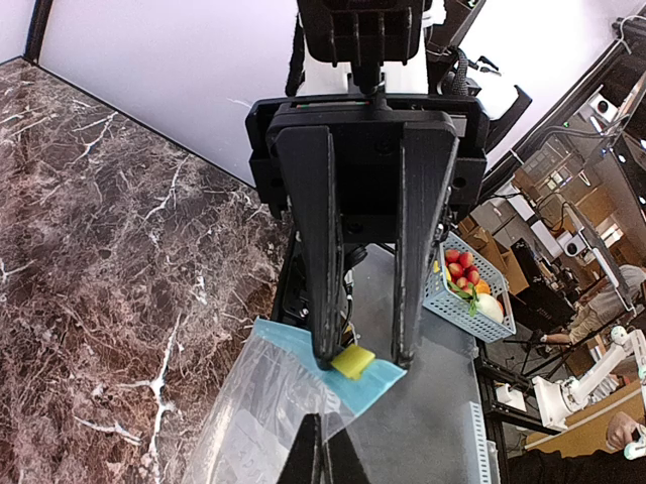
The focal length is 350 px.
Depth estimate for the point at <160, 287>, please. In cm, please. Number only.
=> 40.7
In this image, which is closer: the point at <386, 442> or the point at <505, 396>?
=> point at <386, 442>
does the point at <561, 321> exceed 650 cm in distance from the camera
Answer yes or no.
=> no
